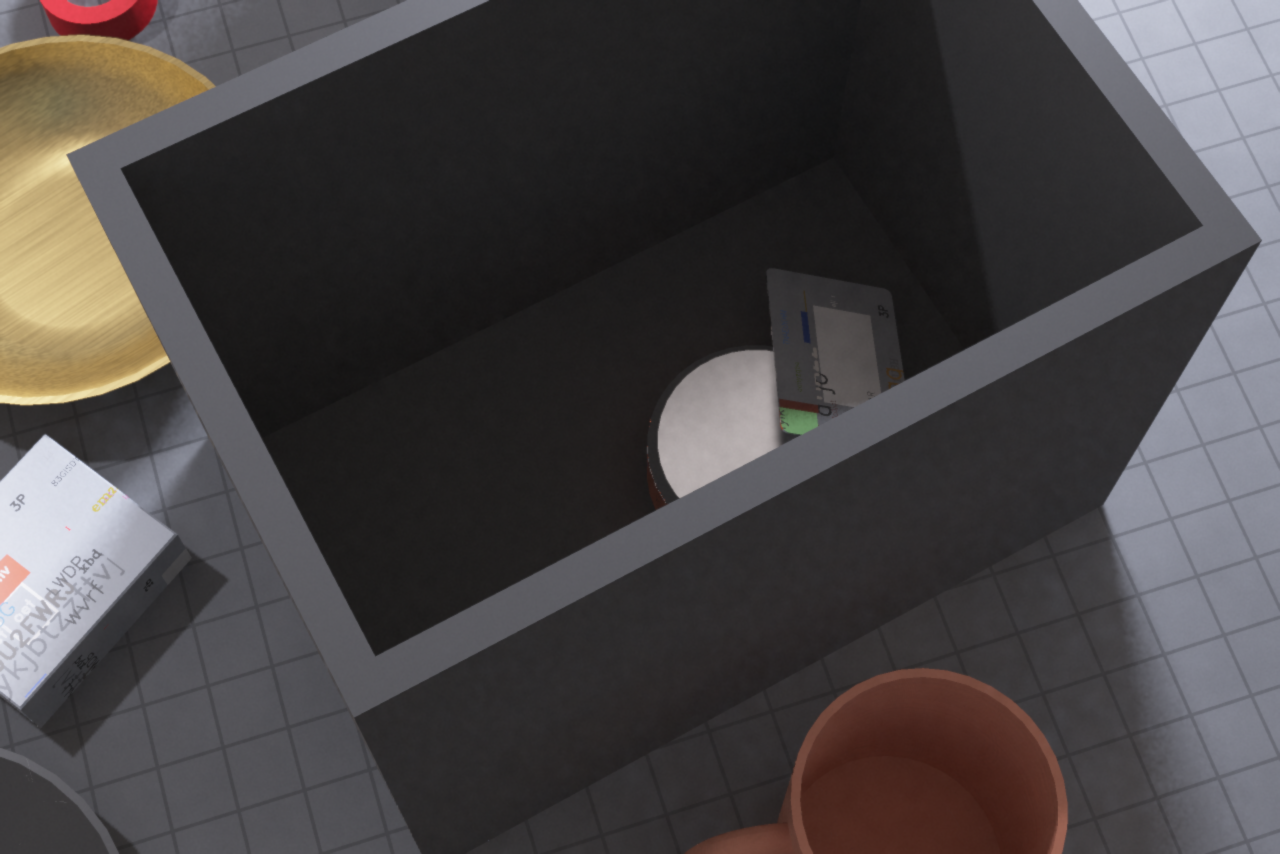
> Please report the distance between the lens and the box at (71, 575). In millimetres, please. Just the number.
756
> Along the viewing direction, how far away is the card at (829, 346), in millimetres? Just the number.
789
> Which one is closer to the lens, the point at (679, 556) or the point at (409, 163), in this image?
point at (679, 556)
> How far off is the point at (713, 102) from whoever took this picture, in millimetres? Just the number.
762
> Quick check: how far is the card at (829, 346) from the point at (1247, 280), in millimetres? Just the number.
189
> Please estimate how far the point at (409, 163) lies from the box at (71, 575). In millimetres, please. Just the number.
211
